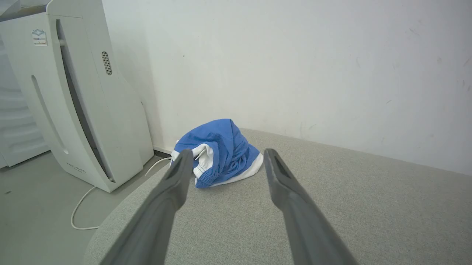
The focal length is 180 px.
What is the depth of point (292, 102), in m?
0.679
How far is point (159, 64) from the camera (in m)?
0.874
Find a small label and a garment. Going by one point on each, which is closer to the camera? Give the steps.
Small label: pixel (38, 33), depth ~ 53.7 cm
Garment: pixel (228, 158), depth ~ 34.2 cm
Compare the depths: 34.2 < 53.7
Closer: garment
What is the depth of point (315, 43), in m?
0.574
